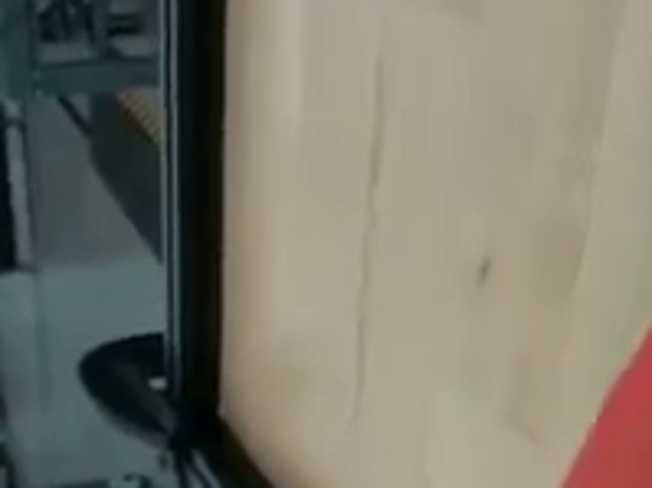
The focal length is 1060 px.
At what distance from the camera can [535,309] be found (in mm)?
253

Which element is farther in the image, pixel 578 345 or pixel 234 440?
pixel 234 440

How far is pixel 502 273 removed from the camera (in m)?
0.262

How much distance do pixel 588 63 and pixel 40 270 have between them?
4.628 m

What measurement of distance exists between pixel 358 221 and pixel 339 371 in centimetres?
5.6

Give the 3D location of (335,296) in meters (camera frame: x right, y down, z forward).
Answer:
(0.003, 0.017, 0.347)

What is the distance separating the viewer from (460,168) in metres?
0.272

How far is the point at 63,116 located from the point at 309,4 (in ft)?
12.386

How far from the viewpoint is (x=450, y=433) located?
294mm

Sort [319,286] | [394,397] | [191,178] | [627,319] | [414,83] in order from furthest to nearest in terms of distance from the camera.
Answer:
[191,178], [319,286], [394,397], [414,83], [627,319]

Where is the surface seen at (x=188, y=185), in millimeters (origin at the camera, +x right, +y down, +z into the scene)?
(-56, -23, 425)

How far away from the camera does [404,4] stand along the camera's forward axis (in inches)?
11.27

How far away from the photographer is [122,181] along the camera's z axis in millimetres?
3605

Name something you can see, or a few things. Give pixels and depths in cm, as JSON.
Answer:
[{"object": "black frame rail", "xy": [201, 181], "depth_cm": 42.4}]

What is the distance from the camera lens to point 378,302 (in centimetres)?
32.2

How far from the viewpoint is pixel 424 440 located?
30.8 centimetres

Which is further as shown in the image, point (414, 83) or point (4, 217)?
point (4, 217)

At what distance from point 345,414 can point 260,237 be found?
0.268 ft
